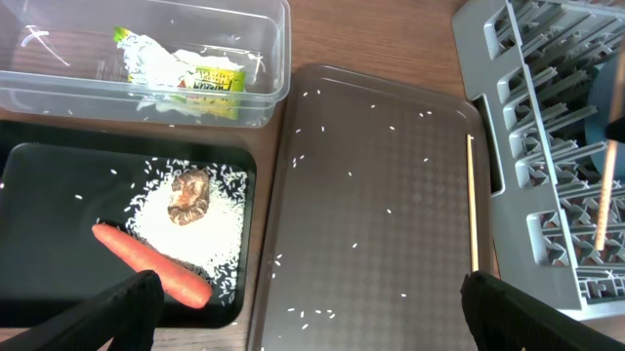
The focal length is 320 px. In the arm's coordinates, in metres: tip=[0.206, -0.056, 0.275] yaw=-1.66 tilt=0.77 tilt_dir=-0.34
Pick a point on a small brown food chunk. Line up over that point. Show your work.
Small brown food chunk: pixel (187, 208)
Spot straight below the gripper: (253, 271)
Error right in the picture ≈ -0.075 m
Error up in the picture ≈ 0.065 m
Picture right, in the arm's axes = (cos(yaw), sin(yaw)) = (cos(-1.66), sin(-1.66)) = (-0.089, -0.996)
Picture up, in the arm's axes = (-sin(yaw), cos(yaw)) = (0.996, -0.089)
Move = error right × picture right + error up × picture up = -0.075 × (-0.089, -0.996) + 0.065 × (0.996, -0.089) = (0.071, 0.069) m
New position = tip + move = (0.206, -0.056) + (0.071, 0.069) = (0.277, 0.013) m
Distance to move = √(0.071² + 0.069²) = 0.099 m
Lined up before moving (within 0.02 m)? 0.099 ≥ 0.02, so no
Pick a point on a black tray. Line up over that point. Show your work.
Black tray: pixel (60, 267)
Spot straight below the gripper: (253, 271)
Error right in the picture ≈ -0.193 m
Error up in the picture ≈ 0.002 m
Picture right, in the arm's axes = (cos(yaw), sin(yaw)) = (cos(-1.66), sin(-1.66)) = (-0.089, -0.996)
Picture up, in the arm's axes = (-sin(yaw), cos(yaw)) = (0.996, -0.089)
Move = error right × picture right + error up × picture up = -0.193 × (-0.089, -0.996) + 0.002 × (0.996, -0.089) = (0.019, 0.192) m
New position = tip + move = (0.206, -0.056) + (0.019, 0.192) = (0.225, 0.136) m
Distance to move = √(0.019² + 0.192²) = 0.193 m
Lined up before moving (within 0.02 m)? 0.193 ≥ 0.02, so no
